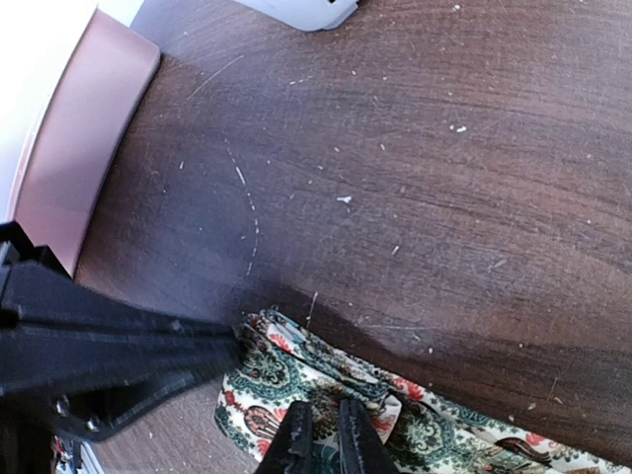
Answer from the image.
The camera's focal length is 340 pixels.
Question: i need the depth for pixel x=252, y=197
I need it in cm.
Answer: The depth of pixel x=252, y=197 is 14.9 centimeters.

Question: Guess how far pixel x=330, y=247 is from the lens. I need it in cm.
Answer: The camera depth at pixel x=330, y=247 is 12.1 centimeters.

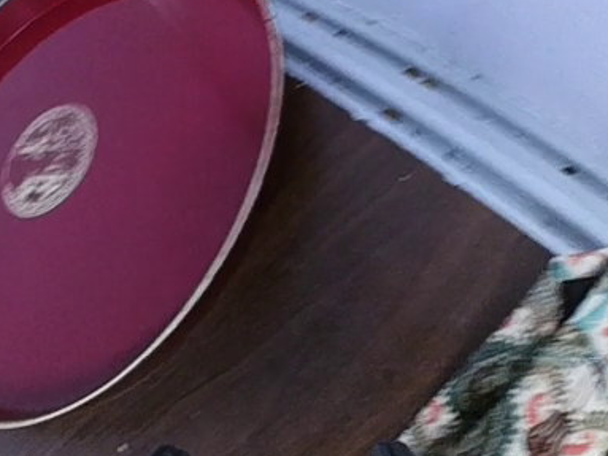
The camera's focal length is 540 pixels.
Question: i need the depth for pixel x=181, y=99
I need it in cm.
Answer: The depth of pixel x=181, y=99 is 26.5 centimeters.

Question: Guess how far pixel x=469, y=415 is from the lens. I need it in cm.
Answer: The camera depth at pixel x=469, y=415 is 16.9 centimeters.

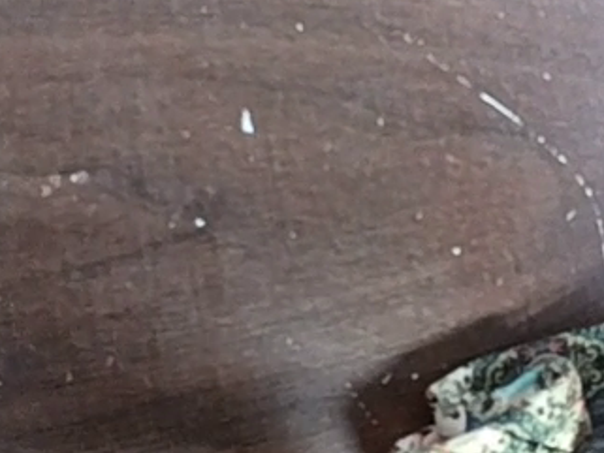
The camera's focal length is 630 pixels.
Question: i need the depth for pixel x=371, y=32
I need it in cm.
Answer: The depth of pixel x=371, y=32 is 13.3 centimeters.

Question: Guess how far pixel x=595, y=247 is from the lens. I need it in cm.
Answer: The camera depth at pixel x=595, y=247 is 14.5 centimeters.

